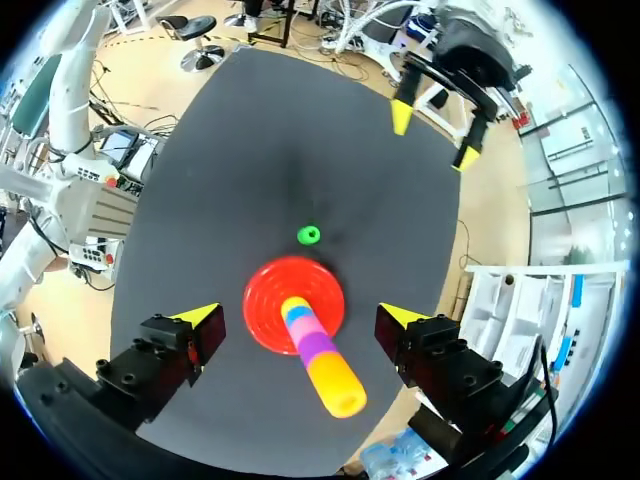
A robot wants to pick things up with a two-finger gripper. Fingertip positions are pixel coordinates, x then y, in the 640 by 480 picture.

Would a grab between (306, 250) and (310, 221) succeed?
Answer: Yes

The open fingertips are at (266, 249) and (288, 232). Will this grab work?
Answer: No

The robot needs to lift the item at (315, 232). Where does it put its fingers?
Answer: [[302, 222], [311, 249]]

